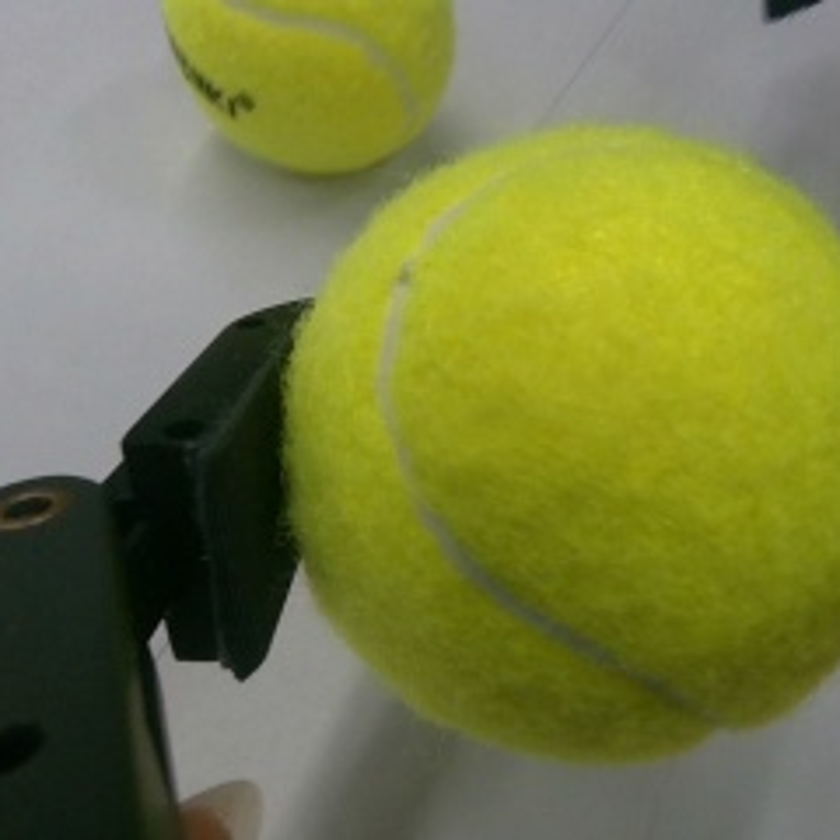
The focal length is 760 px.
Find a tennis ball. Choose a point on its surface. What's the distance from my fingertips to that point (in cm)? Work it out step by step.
Where the fingertips would meet: at (561, 387), depth ≈ 10.8 cm
Tennis ball: at (603, 446), depth ≈ 5.0 cm
Forward = object depth - fingertip depth = 5.0 - 10.8 = -5.8 cm
Right of the fingertips ≈ 0.0 cm
Down from the fingertips ≈ 0.6 cm
Total distance = sqrt(forward^2 + right^2 + down^2) = sqrt((-5.8)^2 + 0.0^2 + 0.6^2) = 5.8 cm
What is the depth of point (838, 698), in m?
0.149
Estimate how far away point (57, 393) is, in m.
0.159
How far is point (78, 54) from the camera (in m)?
0.215
